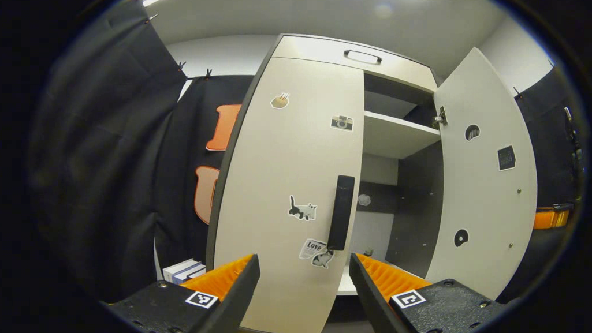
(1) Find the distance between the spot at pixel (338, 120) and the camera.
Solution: 37.5 cm.
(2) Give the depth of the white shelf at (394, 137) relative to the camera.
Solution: 48.2 cm.
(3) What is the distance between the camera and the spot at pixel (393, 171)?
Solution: 68.5 cm.
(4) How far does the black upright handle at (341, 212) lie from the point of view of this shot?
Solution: 29.3 cm.
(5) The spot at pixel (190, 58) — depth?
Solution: 157.9 cm.
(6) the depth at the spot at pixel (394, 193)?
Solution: 65.9 cm.
